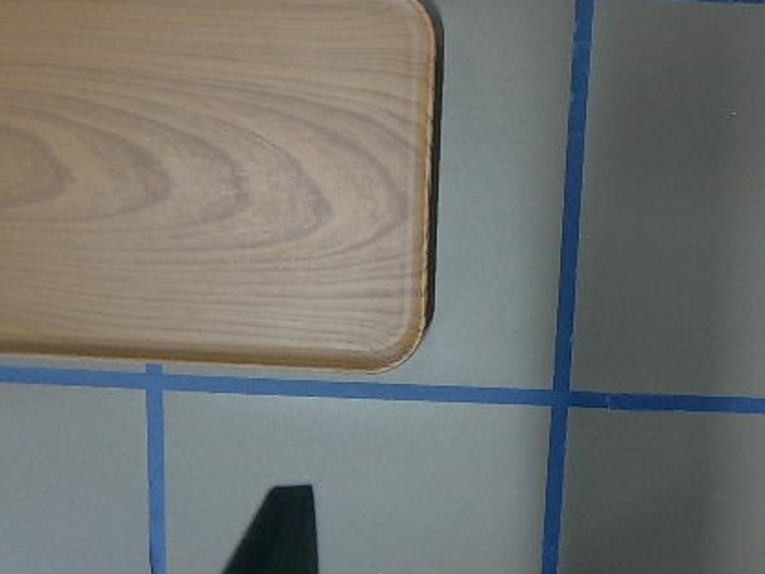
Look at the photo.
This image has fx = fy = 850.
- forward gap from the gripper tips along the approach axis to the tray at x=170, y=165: 33.5 cm
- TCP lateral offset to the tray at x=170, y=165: Left by 20.7 cm
